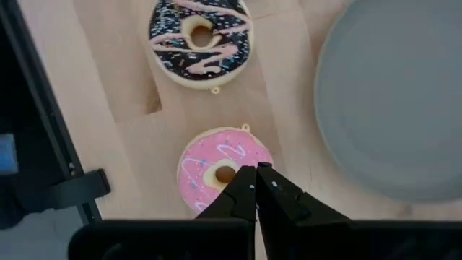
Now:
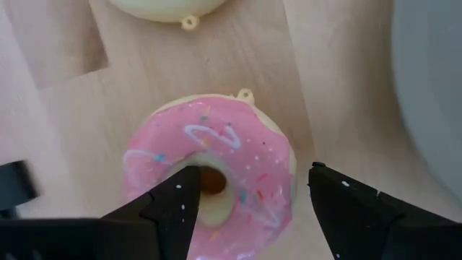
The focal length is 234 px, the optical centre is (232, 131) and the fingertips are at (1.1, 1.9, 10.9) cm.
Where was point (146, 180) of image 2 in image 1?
[195, 174]
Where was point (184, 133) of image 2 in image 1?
[216, 149]
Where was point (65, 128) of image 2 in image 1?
[132, 147]
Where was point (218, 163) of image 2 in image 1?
[234, 164]
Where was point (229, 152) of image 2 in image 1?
[239, 158]
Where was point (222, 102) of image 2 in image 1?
[235, 132]
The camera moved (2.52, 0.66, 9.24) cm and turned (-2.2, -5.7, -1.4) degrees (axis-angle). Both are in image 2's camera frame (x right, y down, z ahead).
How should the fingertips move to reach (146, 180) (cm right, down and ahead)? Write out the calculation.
In image 1: (195, 174)
Lens distortion: small
Without the rotation = (195, 174) rotated by (2.2, 5.7, 1.4) degrees = (218, 164)
Shift in x = 218 − 146 = 72 px
Pixels from centre = 218 − 232 = -14 px
Depth = (focal length × move right − pixels from centre × move ahead) / shift = (234 × 2.52 − (-14) × 9.24) / 72 = (589.68 − (-129.36)) / 72 = 719.04 / 72 = 10.0 cm
Right of the camera = (x − centre x) × depth / focal length = (146 − 232) × 10.0 / 234 = -3.7 cm
Down from the camera = (y − centre y) × depth / focal length = (180 − 131) × 10.0 / 234 = 2.1 cm
From the fingertips = (right, down, depth) − fingertips = (-3.7, 2.1, 10.0) − (1.1, 1.9, 10.9) = (-4.8, 0.2, -0.9) cm
Between the fingers? maybe
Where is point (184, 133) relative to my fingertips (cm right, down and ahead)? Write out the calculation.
In image 1: (216, 149)
Lens distortion: small
Without the rotation = (216, 149) rotated by (2.2, 5.7, 1.4) degrees = (239, 140)
Shift in x = 239 − 184 = 55 px
Pixels from centre = 239 − 232 = 7 px
Depth = (focal length × move right − pixels from centre × move ahead) / shift = (234 × 2.52 − 7 × 9.24) / 55 = (589.68 − 64.68) / 55 = 525 / 55 = 9.5 cm
Right of the camera = (x − centre x) × depth / focal length = (184 − 232) × 9.5 / 234 = -1.9 cm
Down from the camera = (y − centre y) × depth / focal length = (133 − 131) × 9.5 / 234 = 0.1 cm
From the fingertips = (right, down, depth) − fingertips = (-1.9, 0.1, 9.5) − (1.1, 1.9, 10.9) = (-3.0, -1.8, -1.4) cm
Between the fingers? no
